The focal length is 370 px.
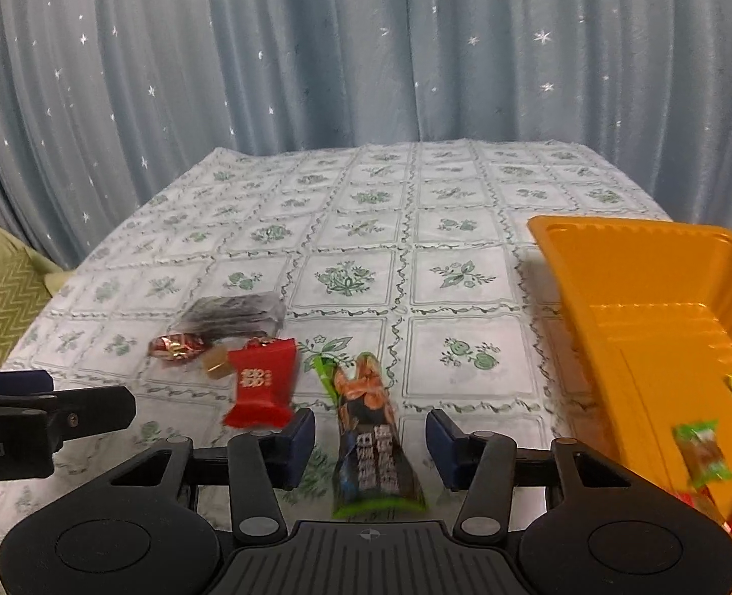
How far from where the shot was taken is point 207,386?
0.25 m

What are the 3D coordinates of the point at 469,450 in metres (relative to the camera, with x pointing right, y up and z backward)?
(0.029, -0.042, -0.096)

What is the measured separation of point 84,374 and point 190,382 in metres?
0.13

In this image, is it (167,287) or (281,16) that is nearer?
(167,287)

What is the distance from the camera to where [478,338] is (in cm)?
25.1

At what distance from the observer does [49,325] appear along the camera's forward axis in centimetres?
35.1

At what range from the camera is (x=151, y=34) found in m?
0.59

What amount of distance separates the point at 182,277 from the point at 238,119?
50.8 centimetres

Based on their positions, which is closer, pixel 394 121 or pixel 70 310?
pixel 70 310

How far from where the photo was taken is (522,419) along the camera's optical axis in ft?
0.64

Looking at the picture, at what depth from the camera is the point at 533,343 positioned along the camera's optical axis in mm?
241

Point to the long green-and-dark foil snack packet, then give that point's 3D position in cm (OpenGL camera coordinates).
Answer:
(371, 432), at (0.3, -6.8, -18.3)

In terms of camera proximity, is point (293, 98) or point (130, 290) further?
point (293, 98)

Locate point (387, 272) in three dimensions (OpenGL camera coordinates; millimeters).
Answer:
(19, 22, -327)

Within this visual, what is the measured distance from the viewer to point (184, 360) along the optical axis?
273 millimetres

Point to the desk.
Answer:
[360, 280]

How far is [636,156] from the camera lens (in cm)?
65.7

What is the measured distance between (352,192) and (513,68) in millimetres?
442

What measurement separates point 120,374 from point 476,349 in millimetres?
285
